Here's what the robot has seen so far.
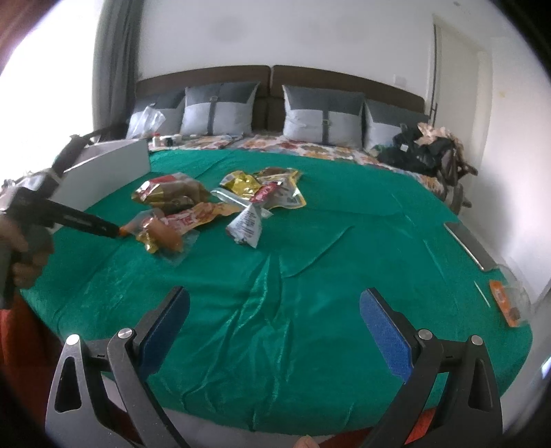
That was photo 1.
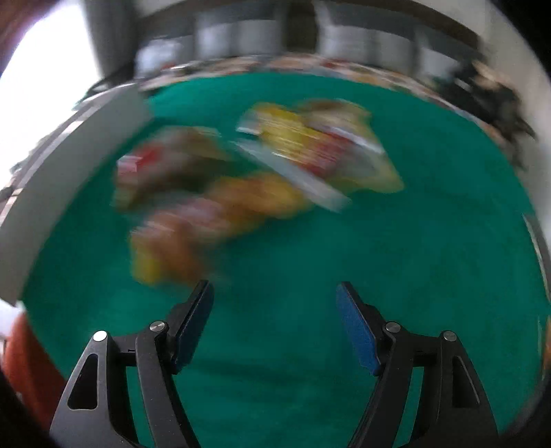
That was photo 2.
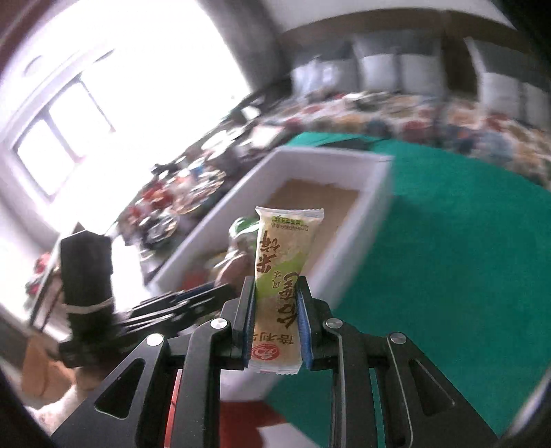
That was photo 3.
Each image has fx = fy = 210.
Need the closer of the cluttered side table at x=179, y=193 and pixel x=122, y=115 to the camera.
cluttered side table at x=179, y=193

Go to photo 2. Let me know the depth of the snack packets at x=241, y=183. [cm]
18.5

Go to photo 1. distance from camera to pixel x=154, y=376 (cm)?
12.5

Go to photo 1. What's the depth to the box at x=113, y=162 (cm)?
36.9

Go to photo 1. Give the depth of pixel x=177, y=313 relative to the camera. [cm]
8.9

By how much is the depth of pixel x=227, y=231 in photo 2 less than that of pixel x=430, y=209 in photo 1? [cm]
24.6

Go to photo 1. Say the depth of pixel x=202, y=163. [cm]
56.2

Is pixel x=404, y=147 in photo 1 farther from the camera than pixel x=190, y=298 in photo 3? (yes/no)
yes

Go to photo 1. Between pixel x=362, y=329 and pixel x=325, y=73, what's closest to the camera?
pixel x=362, y=329

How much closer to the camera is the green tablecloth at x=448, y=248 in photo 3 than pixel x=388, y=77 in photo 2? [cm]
39.7

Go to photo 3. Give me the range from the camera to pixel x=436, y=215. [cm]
32.5

